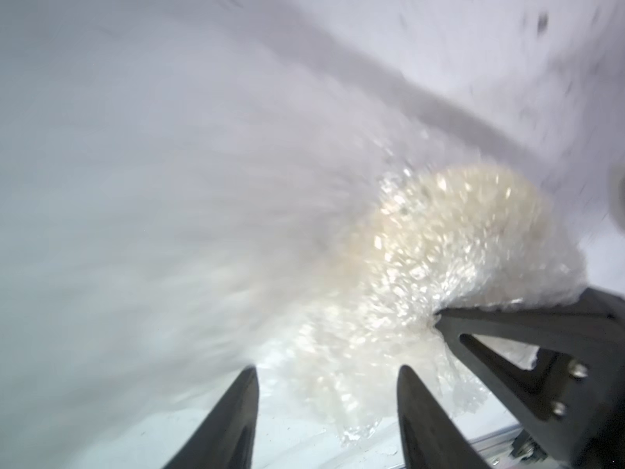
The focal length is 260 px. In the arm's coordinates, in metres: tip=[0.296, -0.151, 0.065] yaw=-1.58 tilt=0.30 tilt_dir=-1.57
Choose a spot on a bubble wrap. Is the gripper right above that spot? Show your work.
Bubble wrap: at (442, 264)
Where the gripper would land: (306, 294)
Offset right in the image ≈ 0.067 m
Offset up in the image ≈ 0.014 m
Image right, in the arm's axes = (cos(yaw), sin(yaw)) = (cos(-1.58), sin(-1.58)) = (-0.009, -1.000)
Image up, in the arm's axes = (-sin(yaw), cos(yaw)) = (1.000, -0.009)
Move = offset right × image right + offset up × image up = 0.067 × (-0.009, -1.000) + 0.014 × (1.000, -0.009) = (0.013, -0.067) m
Target = tip + move = (0.296, -0.151) + (0.013, -0.067) = (0.309, -0.218) m
Distance to move = √(0.013² + (-0.067)²) = 0.068 m
Lined up (within 0.02 m)? 0.068 ≥ 0.02, so no
